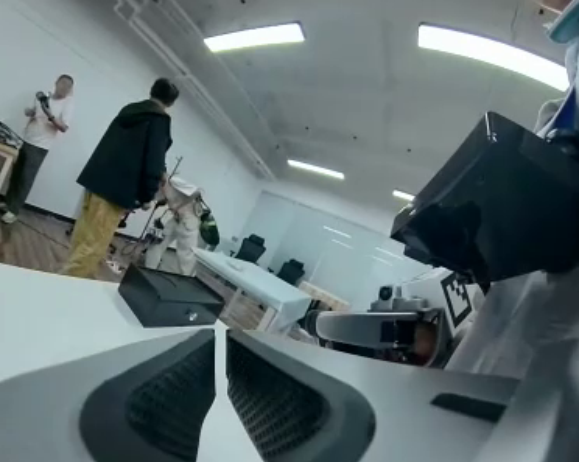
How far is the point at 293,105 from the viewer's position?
3.76 metres

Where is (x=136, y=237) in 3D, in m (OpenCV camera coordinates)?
(-2.224, 0.121, 2.975)

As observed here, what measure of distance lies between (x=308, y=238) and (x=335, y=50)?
10.764ft

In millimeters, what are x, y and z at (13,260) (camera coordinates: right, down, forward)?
(-1859, 258, 915)

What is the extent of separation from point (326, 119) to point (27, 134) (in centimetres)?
414.1

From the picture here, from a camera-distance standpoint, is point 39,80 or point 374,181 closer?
point 39,80

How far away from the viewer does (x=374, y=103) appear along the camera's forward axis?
3.15 metres

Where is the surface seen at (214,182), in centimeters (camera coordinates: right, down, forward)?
(-133.8, -88.2, 405.7)

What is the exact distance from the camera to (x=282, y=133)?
4.52 meters

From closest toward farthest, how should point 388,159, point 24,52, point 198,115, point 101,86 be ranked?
point 24,52, point 101,86, point 198,115, point 388,159

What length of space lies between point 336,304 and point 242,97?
142.78 inches

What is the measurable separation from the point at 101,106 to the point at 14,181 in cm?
139.4

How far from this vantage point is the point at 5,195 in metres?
1.22

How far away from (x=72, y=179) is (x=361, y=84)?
3910 mm

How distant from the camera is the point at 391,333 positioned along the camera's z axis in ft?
0.67

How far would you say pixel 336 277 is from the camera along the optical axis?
4579mm

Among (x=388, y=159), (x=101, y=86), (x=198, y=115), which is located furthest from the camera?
(x=388, y=159)

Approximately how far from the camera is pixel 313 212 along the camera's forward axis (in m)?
4.87

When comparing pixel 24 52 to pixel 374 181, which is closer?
pixel 24 52

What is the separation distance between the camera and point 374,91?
2.91m

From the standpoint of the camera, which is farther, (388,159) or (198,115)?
(388,159)

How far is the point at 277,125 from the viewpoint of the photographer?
4.49m

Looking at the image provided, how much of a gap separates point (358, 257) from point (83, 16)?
5521 mm
